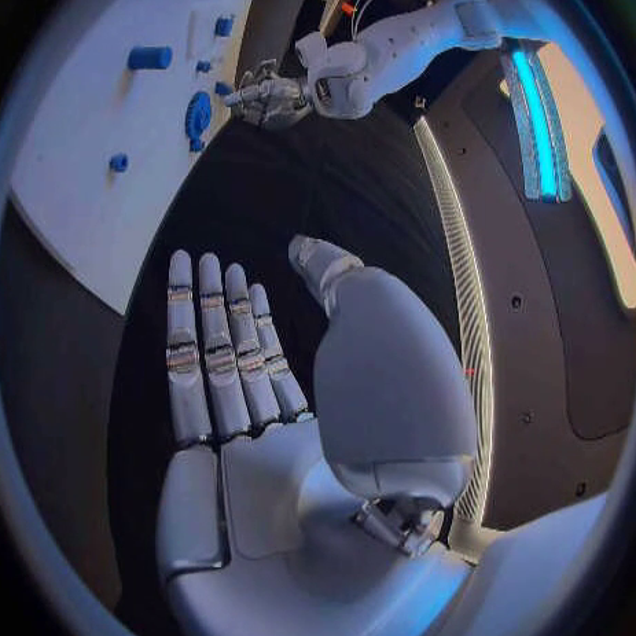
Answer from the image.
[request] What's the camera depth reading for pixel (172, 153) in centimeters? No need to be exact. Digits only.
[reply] 16
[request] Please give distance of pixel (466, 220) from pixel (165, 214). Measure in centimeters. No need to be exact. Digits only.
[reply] 219
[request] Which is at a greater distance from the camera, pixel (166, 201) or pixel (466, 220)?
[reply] pixel (466, 220)
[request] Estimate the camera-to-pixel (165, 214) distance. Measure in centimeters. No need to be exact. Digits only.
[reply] 21
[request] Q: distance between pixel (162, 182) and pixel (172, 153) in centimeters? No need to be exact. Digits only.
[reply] 3
